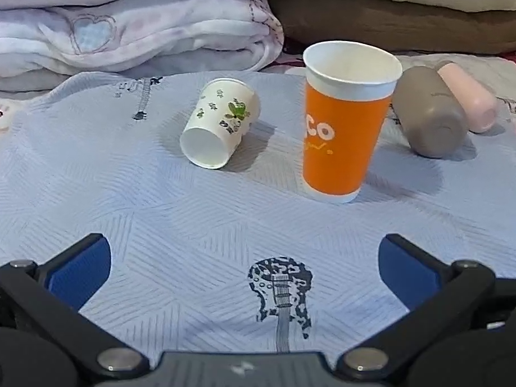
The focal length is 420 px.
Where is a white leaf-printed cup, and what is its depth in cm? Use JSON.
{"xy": [227, 108], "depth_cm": 41.7}
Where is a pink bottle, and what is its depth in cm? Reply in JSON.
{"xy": [480, 106], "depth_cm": 47.4}
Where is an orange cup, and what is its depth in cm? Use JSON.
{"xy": [345, 136], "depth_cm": 33.8}
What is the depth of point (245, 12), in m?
0.570
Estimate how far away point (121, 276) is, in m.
0.302
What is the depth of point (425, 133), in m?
0.425
